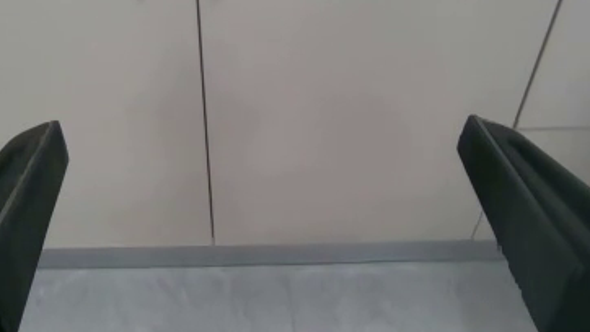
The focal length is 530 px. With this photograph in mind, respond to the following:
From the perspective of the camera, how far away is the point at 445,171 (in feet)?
2.60

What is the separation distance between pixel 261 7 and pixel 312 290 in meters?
0.52

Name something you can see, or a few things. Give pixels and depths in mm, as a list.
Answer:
- cabinet doors (196, 23): 591 mm

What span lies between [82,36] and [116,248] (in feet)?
1.25

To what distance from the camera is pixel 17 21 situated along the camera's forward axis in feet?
1.82

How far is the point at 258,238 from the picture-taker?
0.85m

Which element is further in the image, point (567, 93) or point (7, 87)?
point (567, 93)

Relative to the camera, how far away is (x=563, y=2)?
25.09 inches

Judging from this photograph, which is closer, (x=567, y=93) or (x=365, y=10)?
(x=365, y=10)

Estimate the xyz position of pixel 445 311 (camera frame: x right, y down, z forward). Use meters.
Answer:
(0.246, 0.241, 0.910)

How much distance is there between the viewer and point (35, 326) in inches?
32.53

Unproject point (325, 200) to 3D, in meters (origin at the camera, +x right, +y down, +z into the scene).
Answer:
(0.042, 0.052, 0.809)

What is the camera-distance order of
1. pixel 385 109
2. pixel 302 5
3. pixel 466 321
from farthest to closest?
pixel 466 321
pixel 385 109
pixel 302 5

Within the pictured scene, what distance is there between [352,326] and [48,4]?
0.66 meters

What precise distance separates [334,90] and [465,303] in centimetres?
47.4

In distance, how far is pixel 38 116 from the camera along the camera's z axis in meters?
0.64

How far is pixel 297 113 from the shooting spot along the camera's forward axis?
0.69m

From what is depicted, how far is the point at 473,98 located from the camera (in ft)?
2.33
